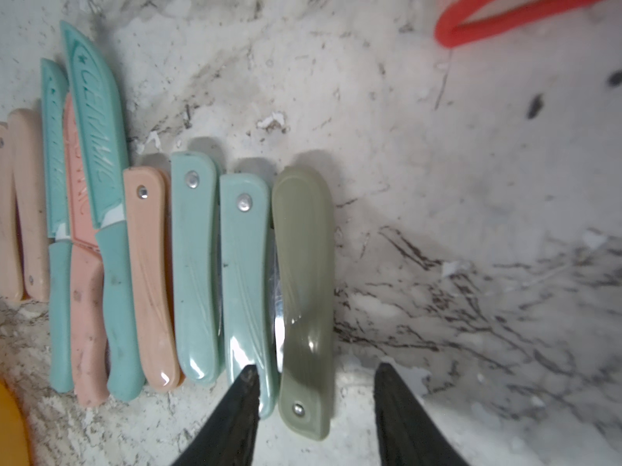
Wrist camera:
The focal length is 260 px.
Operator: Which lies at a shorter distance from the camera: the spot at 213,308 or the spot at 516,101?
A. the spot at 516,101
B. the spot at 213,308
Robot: A
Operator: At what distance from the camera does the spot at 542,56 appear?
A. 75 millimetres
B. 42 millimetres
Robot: A
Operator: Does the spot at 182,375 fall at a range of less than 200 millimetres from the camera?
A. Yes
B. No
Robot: A
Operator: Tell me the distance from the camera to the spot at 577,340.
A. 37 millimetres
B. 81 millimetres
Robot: B
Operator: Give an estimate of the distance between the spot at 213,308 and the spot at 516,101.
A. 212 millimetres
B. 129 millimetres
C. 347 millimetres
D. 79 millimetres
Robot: B
